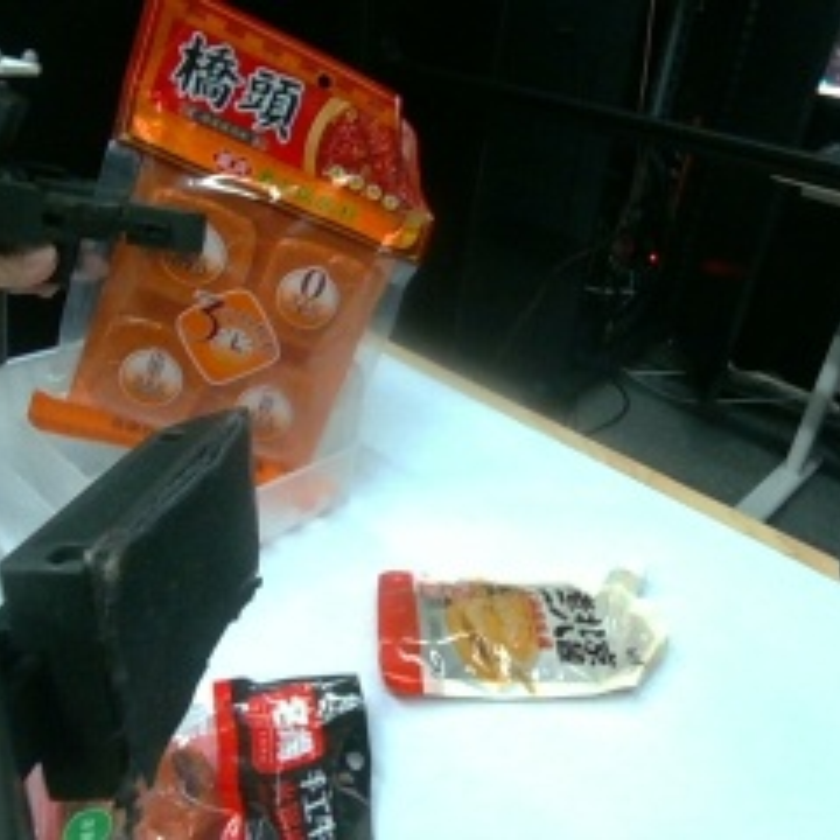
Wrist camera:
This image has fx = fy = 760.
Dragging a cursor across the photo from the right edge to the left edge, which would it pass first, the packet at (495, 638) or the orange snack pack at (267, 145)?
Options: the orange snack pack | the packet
the packet
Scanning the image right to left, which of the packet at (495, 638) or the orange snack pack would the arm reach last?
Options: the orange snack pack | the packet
the orange snack pack
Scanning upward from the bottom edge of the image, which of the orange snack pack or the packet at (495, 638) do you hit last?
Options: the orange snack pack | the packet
the orange snack pack
